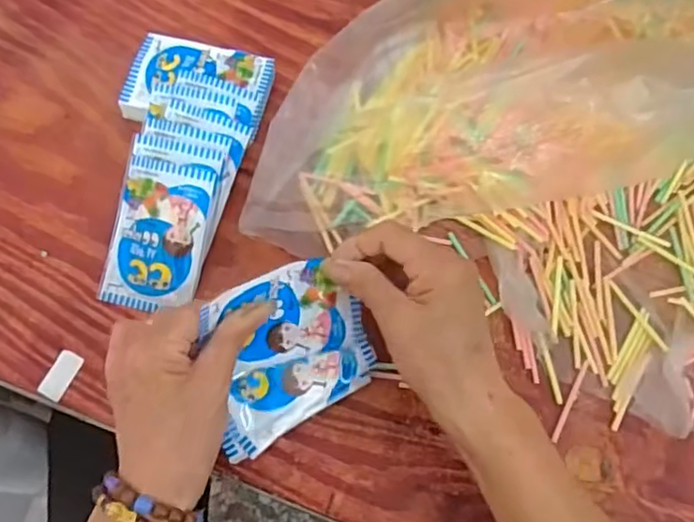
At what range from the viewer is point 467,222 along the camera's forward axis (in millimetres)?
473

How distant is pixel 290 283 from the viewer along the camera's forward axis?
1.279 feet

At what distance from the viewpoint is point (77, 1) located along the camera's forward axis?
54.5 cm

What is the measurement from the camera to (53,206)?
1.571 feet

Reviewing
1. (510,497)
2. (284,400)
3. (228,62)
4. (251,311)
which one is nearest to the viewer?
(510,497)

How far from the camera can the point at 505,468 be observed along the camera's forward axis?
336 millimetres

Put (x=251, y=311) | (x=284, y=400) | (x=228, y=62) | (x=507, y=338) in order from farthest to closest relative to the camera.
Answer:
(x=228, y=62) → (x=507, y=338) → (x=284, y=400) → (x=251, y=311)

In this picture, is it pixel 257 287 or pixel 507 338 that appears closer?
pixel 257 287

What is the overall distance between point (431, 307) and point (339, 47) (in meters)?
0.211

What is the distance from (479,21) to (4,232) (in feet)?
1.262

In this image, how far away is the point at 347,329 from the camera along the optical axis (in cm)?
41.1

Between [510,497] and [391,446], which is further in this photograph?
[391,446]

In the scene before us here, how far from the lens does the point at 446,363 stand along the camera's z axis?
344 millimetres

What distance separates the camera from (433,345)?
34.6cm

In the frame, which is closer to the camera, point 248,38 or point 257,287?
point 257,287

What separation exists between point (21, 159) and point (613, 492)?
0.486m

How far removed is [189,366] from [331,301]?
9.9 cm

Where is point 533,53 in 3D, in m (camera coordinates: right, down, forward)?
(0.140, -0.155, 0.480)

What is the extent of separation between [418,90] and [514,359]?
21.6cm

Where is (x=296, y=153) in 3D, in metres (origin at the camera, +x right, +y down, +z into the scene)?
(-0.038, -0.081, 0.483)

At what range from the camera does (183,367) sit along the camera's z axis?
13.57 inches

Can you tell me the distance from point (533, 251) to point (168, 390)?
0.903 feet

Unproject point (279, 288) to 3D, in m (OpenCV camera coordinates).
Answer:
(-0.041, 0.017, 0.389)
